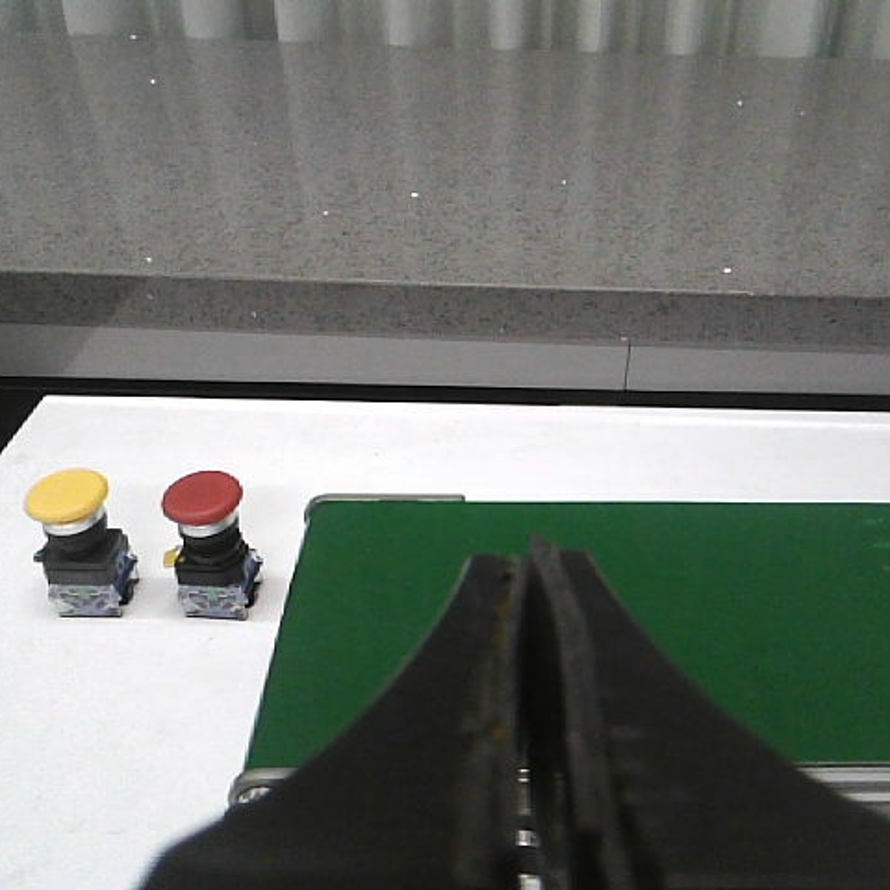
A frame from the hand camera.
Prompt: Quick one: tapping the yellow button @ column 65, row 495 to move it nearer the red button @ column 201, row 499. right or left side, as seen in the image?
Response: left

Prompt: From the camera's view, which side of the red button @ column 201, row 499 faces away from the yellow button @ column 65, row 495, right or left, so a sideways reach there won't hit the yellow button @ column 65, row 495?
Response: right

